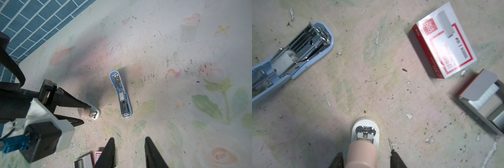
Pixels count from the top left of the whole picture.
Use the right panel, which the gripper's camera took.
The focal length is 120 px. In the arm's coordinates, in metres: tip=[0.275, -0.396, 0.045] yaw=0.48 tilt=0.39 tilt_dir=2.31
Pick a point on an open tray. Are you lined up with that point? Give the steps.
Open tray: pixel (481, 83)
Where the gripper would land: (365, 157)
Gap right in the picture ≈ 0.097 m
Gap up in the picture ≈ 0.052 m
Picture right, in the arm's axes = (cos(yaw), sin(yaw)) = (cos(0.48), sin(0.48)) = (0.887, 0.462)
Picture up, in the arm's axes = (-sin(yaw), cos(yaw)) = (-0.462, 0.887)
Move = gap right × picture right + gap up × picture up = 0.097 × (0.887, 0.462) + 0.052 × (-0.462, 0.887) = (0.062, 0.091) m
New position = tip + move = (0.275, -0.396) + (0.062, 0.091) = (0.337, -0.305) m
Length of the move = √(0.062² + 0.091²) = 0.110 m
Lined up (within 0.02 m)? 0.110 ≥ 0.02, so no
